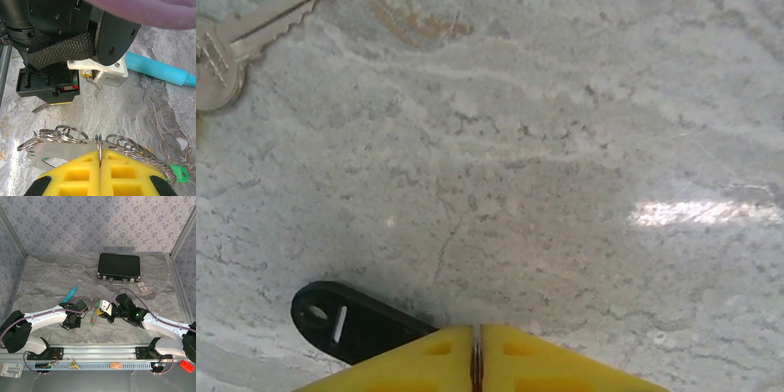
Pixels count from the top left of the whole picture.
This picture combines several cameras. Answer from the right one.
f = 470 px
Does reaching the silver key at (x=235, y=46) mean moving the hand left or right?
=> left
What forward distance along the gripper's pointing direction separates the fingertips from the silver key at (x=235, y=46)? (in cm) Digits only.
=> 2.1
